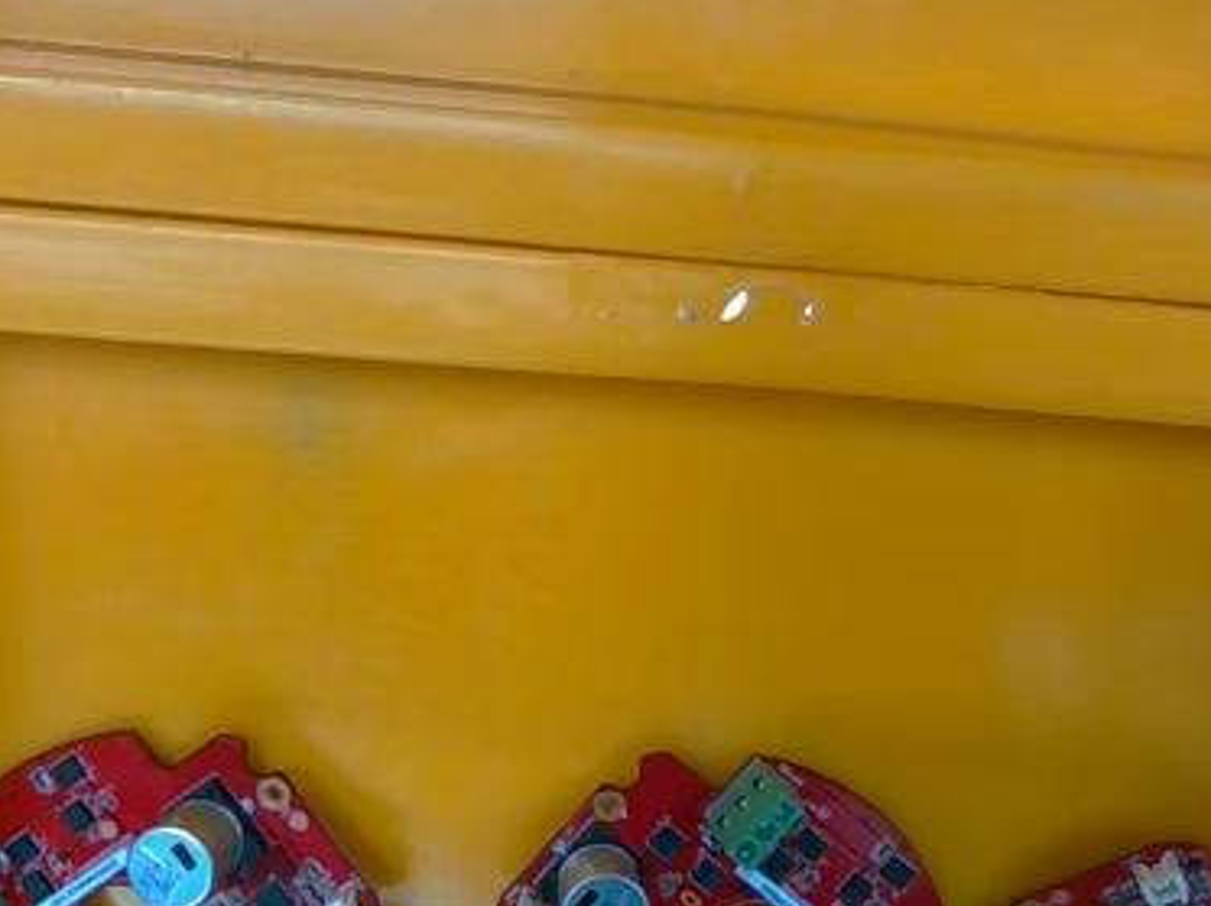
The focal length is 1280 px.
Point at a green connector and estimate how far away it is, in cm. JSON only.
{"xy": [754, 813], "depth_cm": 24.0}
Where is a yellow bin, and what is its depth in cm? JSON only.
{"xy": [352, 235], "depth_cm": 15.5}
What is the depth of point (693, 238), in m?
0.157
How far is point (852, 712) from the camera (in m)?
0.246
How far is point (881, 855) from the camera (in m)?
0.252
